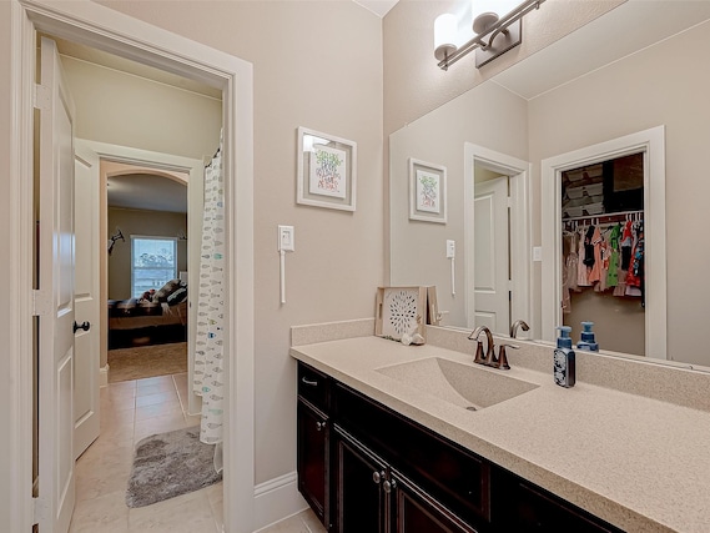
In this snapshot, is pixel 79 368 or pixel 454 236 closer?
pixel 454 236

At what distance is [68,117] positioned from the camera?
1810mm

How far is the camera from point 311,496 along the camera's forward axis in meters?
1.55

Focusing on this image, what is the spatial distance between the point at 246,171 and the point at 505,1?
1.28 meters

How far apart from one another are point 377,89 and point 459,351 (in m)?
1.57

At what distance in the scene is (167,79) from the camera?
2.90 metres

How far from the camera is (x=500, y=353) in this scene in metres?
1.26

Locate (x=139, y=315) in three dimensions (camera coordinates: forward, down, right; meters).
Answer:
(5.51, 0.77, -3.40)

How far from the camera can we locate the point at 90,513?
176 cm

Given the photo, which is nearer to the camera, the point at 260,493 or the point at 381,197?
the point at 260,493

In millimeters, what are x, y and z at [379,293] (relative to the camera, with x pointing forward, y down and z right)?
(1973, 160, 151)

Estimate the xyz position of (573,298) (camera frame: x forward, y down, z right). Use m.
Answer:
(1.17, 0.11, 0.78)

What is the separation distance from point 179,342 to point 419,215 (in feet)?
17.0

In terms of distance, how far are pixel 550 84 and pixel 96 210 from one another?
10.5 feet

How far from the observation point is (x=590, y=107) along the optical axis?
1125mm

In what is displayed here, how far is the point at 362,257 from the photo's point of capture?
6.40ft

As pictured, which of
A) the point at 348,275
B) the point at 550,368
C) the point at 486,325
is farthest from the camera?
the point at 348,275

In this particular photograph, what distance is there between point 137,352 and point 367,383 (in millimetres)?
5003

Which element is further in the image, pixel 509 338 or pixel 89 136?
pixel 89 136

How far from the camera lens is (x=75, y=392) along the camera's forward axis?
7.55ft

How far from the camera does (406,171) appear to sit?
189 cm

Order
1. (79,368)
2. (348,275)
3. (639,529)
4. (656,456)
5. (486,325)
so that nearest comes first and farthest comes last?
(639,529)
(656,456)
(486,325)
(348,275)
(79,368)

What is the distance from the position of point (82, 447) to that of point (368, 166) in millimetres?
2615
